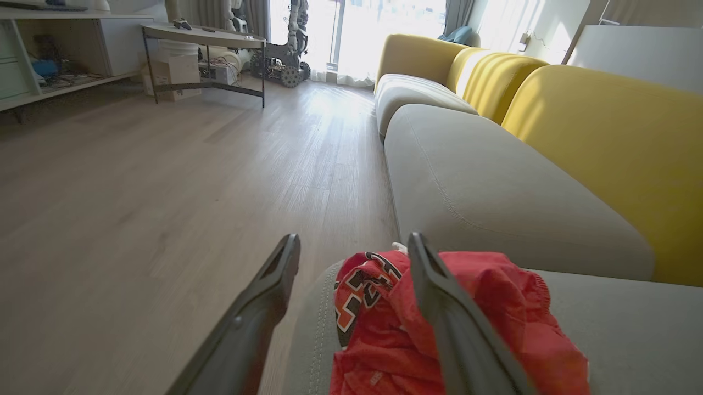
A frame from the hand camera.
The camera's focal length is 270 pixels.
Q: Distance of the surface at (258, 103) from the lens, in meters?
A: Approx. 2.360 m.
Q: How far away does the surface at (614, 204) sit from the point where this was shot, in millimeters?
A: Approx. 783 mm.
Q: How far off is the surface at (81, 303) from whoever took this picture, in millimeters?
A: Approx. 655 mm.
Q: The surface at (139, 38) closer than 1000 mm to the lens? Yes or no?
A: No.
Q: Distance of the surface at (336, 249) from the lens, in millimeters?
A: Approx. 955 mm.
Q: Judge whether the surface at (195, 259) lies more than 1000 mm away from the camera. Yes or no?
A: No.
